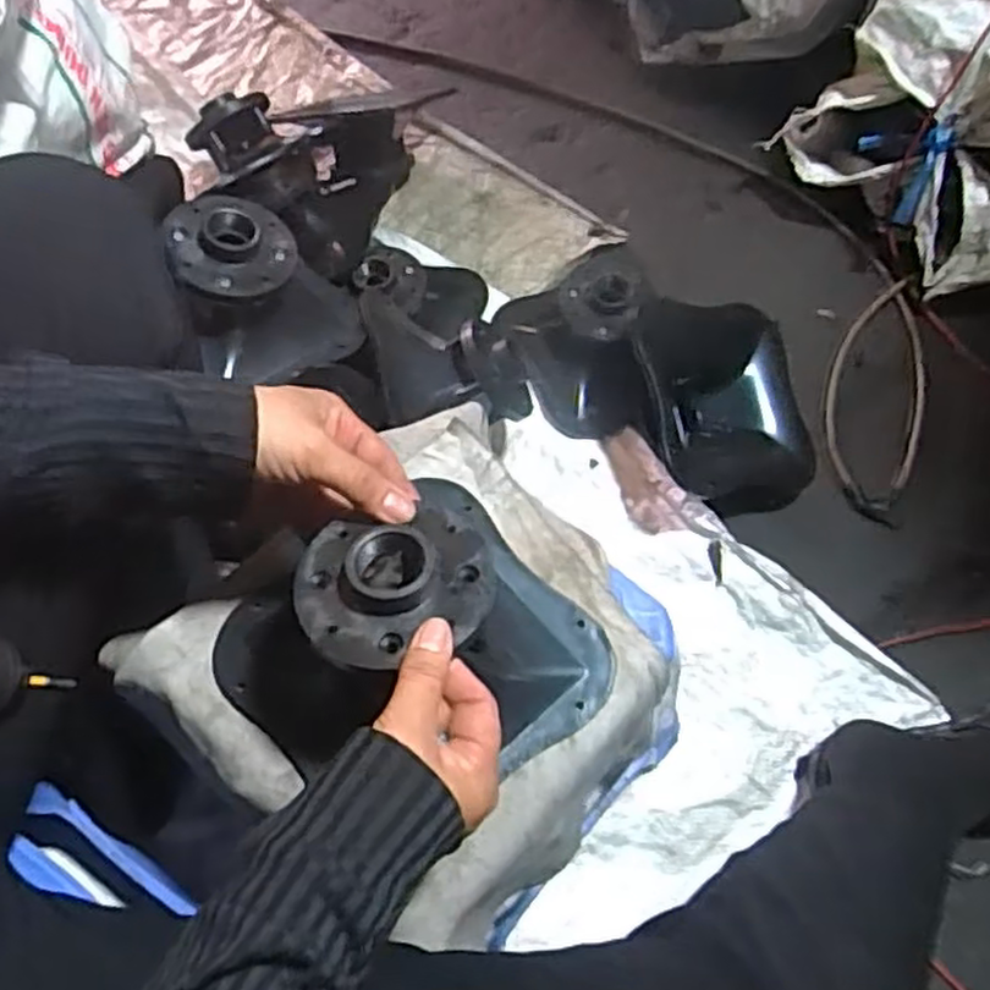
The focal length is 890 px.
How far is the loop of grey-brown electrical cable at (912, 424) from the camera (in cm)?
89.4
